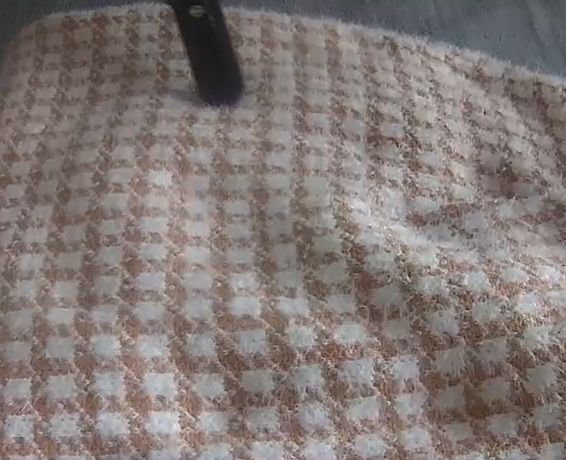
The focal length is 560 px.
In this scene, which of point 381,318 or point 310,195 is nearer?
point 381,318

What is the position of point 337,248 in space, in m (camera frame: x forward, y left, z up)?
(0.184, -0.017, -0.006)

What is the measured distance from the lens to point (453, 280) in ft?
0.566

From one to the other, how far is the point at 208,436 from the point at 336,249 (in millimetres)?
73

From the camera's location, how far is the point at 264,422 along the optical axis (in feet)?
0.475

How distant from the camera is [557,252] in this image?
0.614ft

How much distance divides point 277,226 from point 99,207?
0.196 ft

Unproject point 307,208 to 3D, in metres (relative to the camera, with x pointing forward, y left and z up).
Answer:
(0.195, -0.008, 0.007)

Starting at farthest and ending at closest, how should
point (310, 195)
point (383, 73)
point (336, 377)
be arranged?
point (383, 73)
point (310, 195)
point (336, 377)

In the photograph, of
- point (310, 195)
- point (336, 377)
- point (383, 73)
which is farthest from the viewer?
point (383, 73)

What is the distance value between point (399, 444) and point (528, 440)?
3.7 cm

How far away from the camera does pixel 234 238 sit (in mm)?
185

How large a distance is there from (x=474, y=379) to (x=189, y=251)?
94 mm

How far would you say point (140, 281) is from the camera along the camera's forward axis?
0.557 ft

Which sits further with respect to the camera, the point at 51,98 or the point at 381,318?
the point at 51,98

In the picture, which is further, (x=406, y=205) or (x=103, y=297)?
(x=406, y=205)

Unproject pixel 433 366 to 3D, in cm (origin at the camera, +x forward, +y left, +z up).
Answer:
(15.6, -4.3, -3.8)

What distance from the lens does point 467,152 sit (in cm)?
22.1

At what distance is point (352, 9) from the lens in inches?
13.62

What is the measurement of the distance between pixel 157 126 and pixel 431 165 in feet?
0.339

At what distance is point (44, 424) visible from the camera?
0.139m

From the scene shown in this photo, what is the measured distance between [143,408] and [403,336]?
76 millimetres

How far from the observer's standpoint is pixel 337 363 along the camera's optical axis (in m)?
0.156
